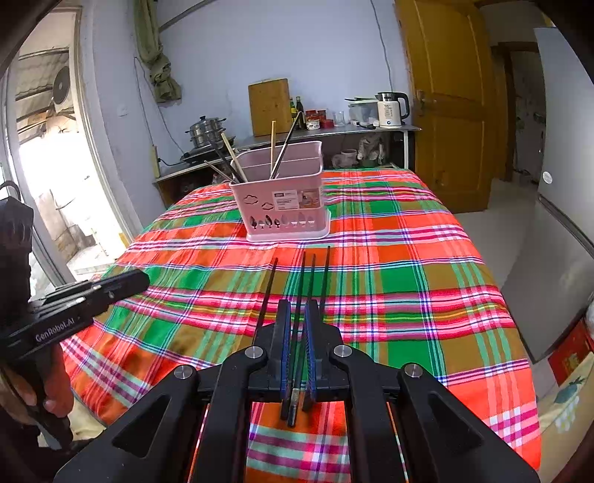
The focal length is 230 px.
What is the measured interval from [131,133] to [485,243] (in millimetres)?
2607

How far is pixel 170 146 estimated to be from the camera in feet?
5.00

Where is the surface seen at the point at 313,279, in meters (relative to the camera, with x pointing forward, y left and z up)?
(0.299, -0.024, -0.039)

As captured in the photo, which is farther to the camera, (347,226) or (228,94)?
(228,94)

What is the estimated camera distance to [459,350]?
0.544 ft

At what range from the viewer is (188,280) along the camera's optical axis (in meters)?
0.34

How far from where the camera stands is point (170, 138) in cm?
150.7

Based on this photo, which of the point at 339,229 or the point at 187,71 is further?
the point at 187,71

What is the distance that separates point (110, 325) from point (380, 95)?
159.7cm

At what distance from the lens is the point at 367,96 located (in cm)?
142.9

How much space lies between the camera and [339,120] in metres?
1.51

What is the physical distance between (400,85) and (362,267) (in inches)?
72.91

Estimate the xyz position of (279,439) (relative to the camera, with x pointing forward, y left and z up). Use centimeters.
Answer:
(14.3, 1.3, -16.0)

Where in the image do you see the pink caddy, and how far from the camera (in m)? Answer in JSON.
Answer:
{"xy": [284, 201], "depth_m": 0.347}

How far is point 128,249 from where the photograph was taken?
0.48m

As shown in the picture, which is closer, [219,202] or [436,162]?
[219,202]

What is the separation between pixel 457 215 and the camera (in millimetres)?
1571

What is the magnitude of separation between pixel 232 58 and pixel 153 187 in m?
1.18
